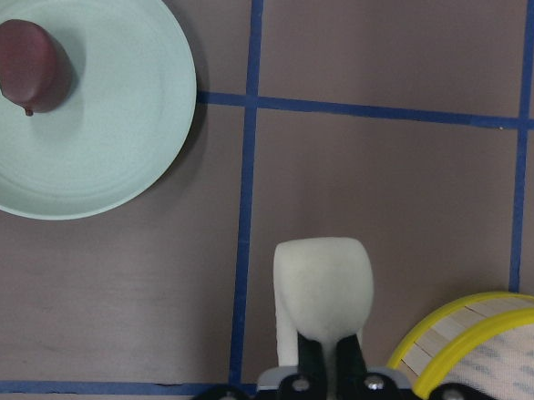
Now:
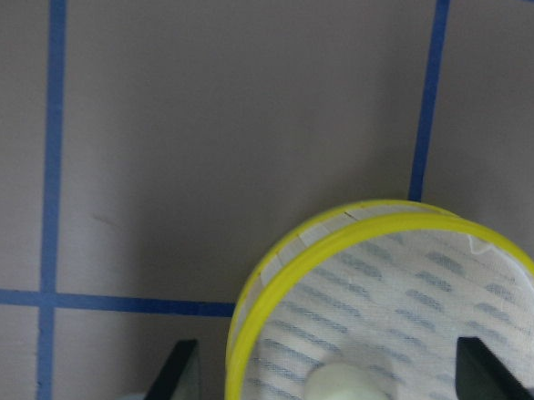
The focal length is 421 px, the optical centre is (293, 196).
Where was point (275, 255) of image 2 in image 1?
[415, 344]
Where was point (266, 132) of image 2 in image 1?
[397, 246]
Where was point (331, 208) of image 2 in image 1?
[449, 302]
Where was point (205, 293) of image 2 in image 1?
hidden
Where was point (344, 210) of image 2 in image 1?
[464, 305]
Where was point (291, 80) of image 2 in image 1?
[414, 206]
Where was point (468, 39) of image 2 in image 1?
out of view
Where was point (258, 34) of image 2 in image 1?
[389, 174]
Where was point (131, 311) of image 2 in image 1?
hidden
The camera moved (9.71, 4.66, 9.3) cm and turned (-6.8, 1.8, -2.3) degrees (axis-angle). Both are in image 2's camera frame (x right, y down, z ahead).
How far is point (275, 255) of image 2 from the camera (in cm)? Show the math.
Same point in image 1: (415, 344)
Lens distortion: small
Without the rotation = (415, 344) rotated by (6.8, -1.8, 2.3) degrees = (392, 293)
Disparity in x = 392 − 275 = 117 px
Pixels from centre = 392 − 293 = 99 px
Depth = (focal length × move right − pixels from centre × move ahead) / disparity = (421 × 9.71 − 99 × 9.3) / 117 = (4087.91 − 920.7) / 117 = 3167.21 / 117 = 27.1 cm
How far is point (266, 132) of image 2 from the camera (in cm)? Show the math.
Same point in image 1: (397, 246)
Lens distortion: small
Without the rotation = (397, 246) rotated by (6.8, -1.8, 2.3) degrees = (381, 199)
Disparity in x = 381 − 266 = 115 px
Pixels from centre = 381 − 293 = 88 px
Depth = (focal length × move right − pixels from centre × move ahead) / disparity = (421 × 9.71 − 88 × 9.3) / 115 = (4087.91 − 818.4) / 115 = 3269.51 / 115 = 28.4 cm
